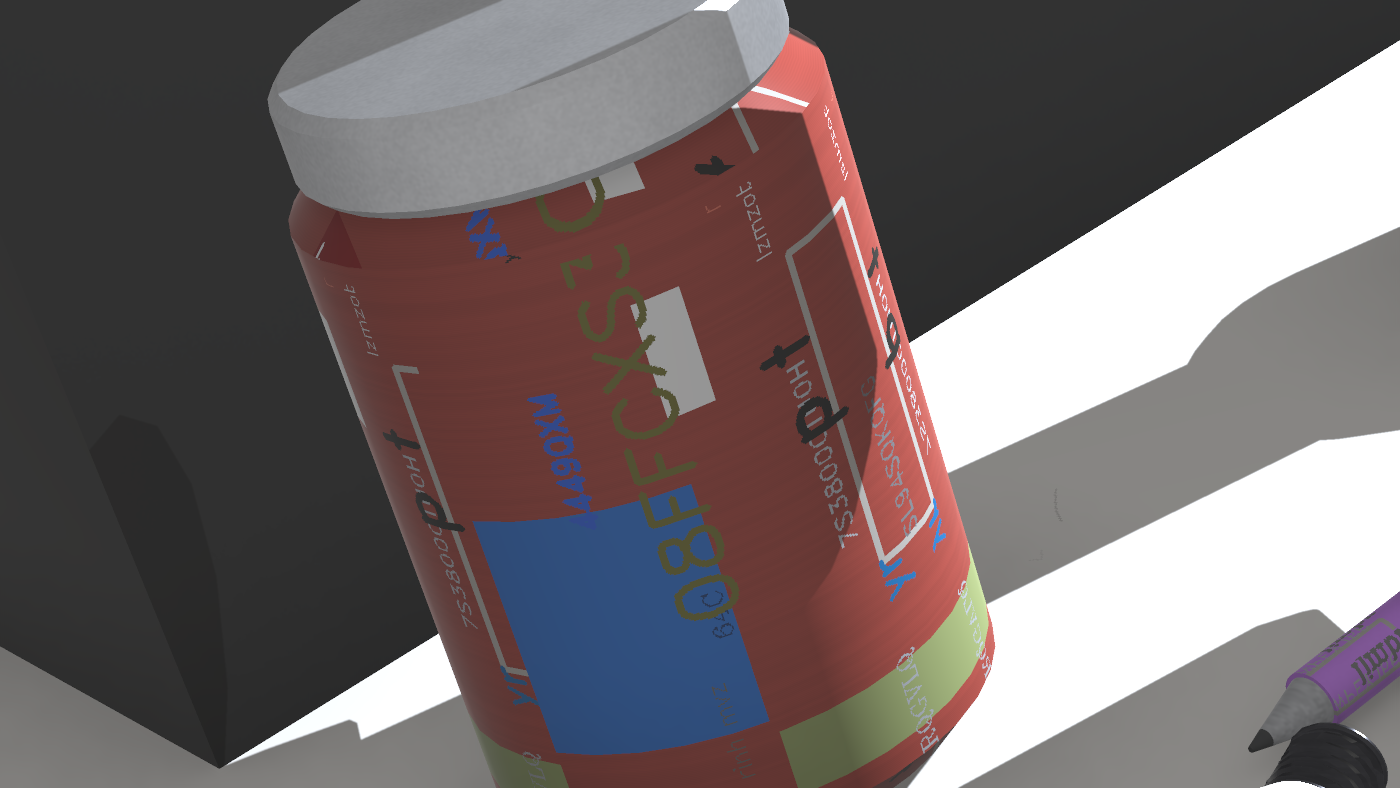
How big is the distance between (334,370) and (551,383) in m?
0.11

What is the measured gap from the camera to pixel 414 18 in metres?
0.51

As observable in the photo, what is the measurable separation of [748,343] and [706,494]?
0.071ft

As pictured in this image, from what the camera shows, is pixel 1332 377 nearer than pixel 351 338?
No

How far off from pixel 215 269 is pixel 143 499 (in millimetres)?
38

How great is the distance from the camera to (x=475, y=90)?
47.0 cm

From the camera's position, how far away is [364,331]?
0.49 meters

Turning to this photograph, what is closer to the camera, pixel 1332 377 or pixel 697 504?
pixel 697 504

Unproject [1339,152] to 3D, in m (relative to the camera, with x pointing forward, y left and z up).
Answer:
(0.676, -0.121, 0.046)

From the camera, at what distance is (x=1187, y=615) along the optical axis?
21.22 inches

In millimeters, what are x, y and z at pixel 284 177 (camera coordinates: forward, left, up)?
(572, 67, 35)

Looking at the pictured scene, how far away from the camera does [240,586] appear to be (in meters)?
0.58

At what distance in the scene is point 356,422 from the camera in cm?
58.9

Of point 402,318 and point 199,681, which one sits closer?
point 402,318

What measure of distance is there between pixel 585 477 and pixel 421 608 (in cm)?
12.6

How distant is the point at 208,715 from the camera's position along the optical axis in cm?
58.2

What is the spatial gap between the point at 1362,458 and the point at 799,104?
0.433 ft

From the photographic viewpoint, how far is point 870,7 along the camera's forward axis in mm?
636

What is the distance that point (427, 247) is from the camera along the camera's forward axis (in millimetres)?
475

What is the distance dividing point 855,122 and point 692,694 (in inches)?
6.70

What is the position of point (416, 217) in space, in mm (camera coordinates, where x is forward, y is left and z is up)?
(477, 38, 24)
